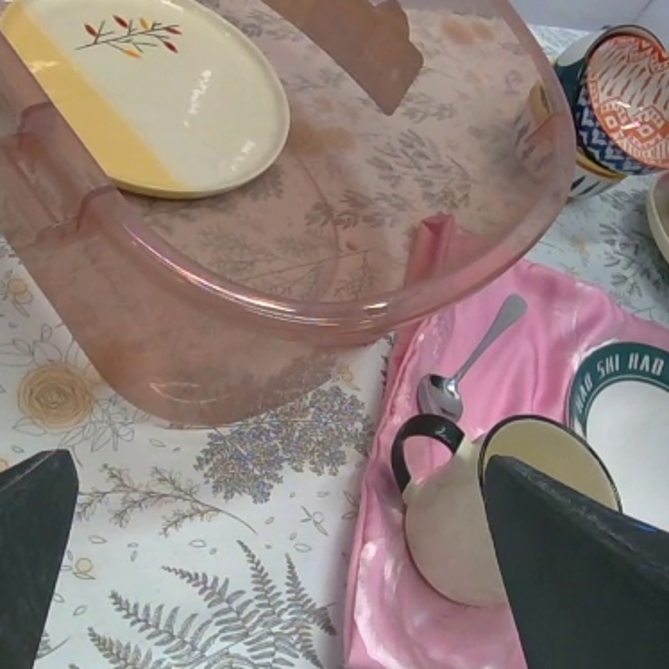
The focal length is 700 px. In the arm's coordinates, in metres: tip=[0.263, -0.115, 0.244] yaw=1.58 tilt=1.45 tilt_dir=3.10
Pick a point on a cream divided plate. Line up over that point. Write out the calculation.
Cream divided plate: at (165, 92)
Where the gripper would land: (102, 658)
Gap right in the picture ≈ -0.016 m, after correcting for the viewing angle (in raw pixels, the point is right of the landing spot)
Gap up in the picture ≈ 0.375 m
Picture right, in the arm's axes = (cos(yaw), sin(yaw)) = (cos(1.58), sin(1.58)) = (-0.009, 1.000)
Picture up, in the arm's axes = (-sin(yaw), cos(yaw)) = (-1.000, -0.009)
Move = gap right * picture right + gap up * picture up = -0.016 * (-0.009, 1.000) + 0.375 * (-1.000, -0.009) = (-0.375, -0.019) m
New position = tip + move = (0.263, -0.115) + (-0.375, -0.019) = (-0.112, -0.134) m
Length of the move = sqrt((-0.375)^2 + (-0.019)^2) = 0.375 m
Already lined up (within 0.02 m)? 0.375 >= 0.02, so no
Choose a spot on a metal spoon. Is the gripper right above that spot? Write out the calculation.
Metal spoon: at (439, 398)
Where the gripper would land: (102, 658)
Gap right in the picture ≈ 0.185 m
Gap up in the picture ≈ 0.169 m
Picture right, in the arm's axes = (cos(yaw), sin(yaw)) = (cos(1.58), sin(1.58)) = (-0.009, 1.000)
Picture up, in the arm's axes = (-sin(yaw), cos(yaw)) = (-1.000, -0.009)
Move = gap right * picture right + gap up * picture up = 0.185 * (-0.009, 1.000) + 0.169 * (-1.000, -0.009) = (-0.171, 0.183) m
New position = tip + move = (0.263, -0.115) + (-0.171, 0.183) = (0.092, 0.068) m
Length of the move = sqrt((-0.171)^2 + 0.183^2) = 0.250 m
Lined up (within 0.02 m)? 0.250 >= 0.02, so no
